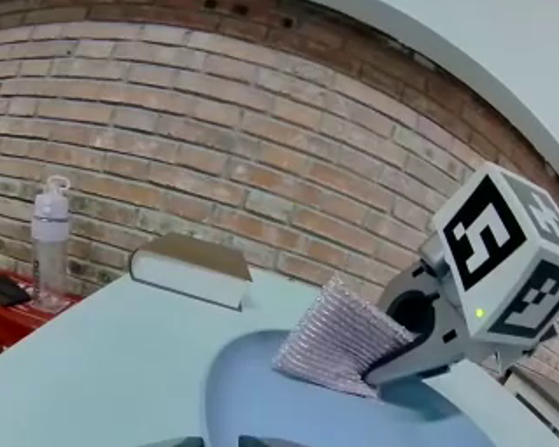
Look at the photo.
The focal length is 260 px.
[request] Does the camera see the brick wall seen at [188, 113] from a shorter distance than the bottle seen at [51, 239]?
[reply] no
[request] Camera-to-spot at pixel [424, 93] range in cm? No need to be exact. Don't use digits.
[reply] seventy-five centimetres
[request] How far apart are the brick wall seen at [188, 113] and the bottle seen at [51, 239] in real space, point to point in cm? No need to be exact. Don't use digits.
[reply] forty-three centimetres
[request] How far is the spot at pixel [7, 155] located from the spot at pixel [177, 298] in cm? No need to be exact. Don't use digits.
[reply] seventy-five centimetres
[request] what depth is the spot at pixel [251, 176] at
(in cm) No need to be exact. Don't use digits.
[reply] sixty-seven centimetres
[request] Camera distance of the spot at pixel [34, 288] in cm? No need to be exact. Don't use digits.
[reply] forty-six centimetres
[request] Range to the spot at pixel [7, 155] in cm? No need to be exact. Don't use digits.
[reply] fifty-five centimetres
